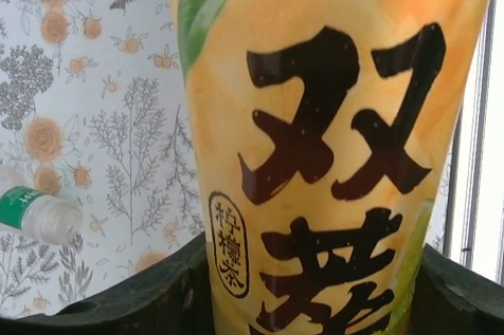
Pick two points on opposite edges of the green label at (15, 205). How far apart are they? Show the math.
True size ≈ 3.4 cm
Opposite edges: (3, 223), (27, 188)
Size in pixels = √((27 − 3)² + (223 − 188)²) = 42 px
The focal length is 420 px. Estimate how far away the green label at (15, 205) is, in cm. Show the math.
Distance = focal length × true size / size in pixels = 420 × 3.4 / 42 = 34.0 cm
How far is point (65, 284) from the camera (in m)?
0.402
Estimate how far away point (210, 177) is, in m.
0.086
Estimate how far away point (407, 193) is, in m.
0.081
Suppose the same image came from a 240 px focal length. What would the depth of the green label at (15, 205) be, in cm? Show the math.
Distance = focal length × true size / size in pixels = 240 × 3.4 / 42 = 19.4 cm
